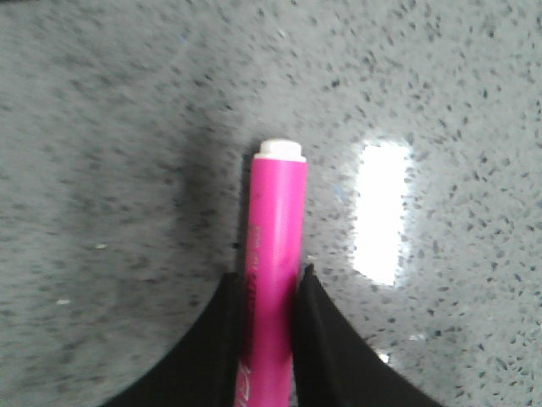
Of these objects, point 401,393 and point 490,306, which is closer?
point 401,393

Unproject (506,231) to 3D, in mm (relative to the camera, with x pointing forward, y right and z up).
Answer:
(133, 74, -14)

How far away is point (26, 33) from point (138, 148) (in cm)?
5.2

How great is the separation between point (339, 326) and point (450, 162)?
0.240ft

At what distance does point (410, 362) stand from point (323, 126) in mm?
80

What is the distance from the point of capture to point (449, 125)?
133mm

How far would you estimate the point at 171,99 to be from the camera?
13.6 cm

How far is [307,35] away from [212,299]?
8.8 centimetres

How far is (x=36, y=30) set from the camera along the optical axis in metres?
0.136

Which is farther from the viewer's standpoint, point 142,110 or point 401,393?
point 142,110

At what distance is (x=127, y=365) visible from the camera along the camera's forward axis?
0.137 m

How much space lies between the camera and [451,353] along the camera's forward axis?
0.134 metres

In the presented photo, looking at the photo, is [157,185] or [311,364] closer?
[311,364]

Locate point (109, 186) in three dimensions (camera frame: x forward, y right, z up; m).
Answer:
(0.136, -0.053, 0.000)

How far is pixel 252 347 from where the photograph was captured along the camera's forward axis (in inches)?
4.28

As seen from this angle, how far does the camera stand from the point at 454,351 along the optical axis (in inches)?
5.27

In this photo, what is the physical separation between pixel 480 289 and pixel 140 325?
0.359 ft

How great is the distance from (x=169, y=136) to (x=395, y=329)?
0.312 feet

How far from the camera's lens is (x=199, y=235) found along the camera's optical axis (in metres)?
0.136

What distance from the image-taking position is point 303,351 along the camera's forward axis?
90 mm

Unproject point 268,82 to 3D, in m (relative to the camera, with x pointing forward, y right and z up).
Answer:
(0.135, -0.001, 0.034)
